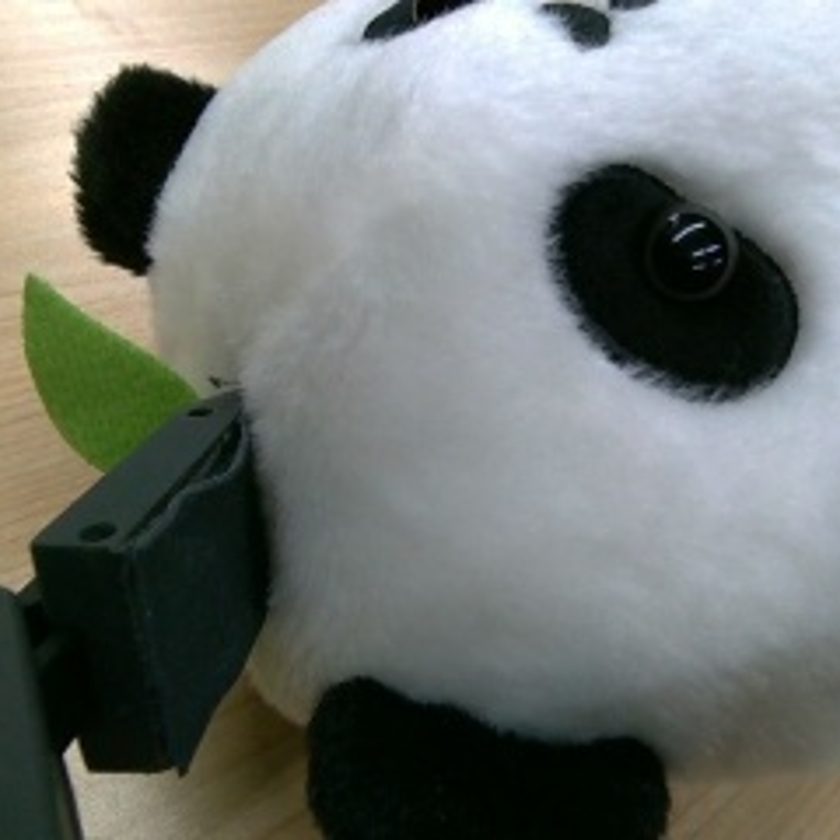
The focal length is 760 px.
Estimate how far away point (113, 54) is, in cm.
22.1
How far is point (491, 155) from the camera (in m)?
0.070
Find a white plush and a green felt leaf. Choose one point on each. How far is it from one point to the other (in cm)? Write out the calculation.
White plush: at (600, 554), depth ≈ 6.9 cm
Green felt leaf: at (110, 393), depth ≈ 11.0 cm
Offset across the image ≈ 6.8 cm
Depth offset = 11.0 − 6.9 = 4.1 cm
Distance = √(offset across the image² + depth offset²) = √(6.8² + 4.1²) = 7.9 cm
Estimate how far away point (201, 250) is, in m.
0.095
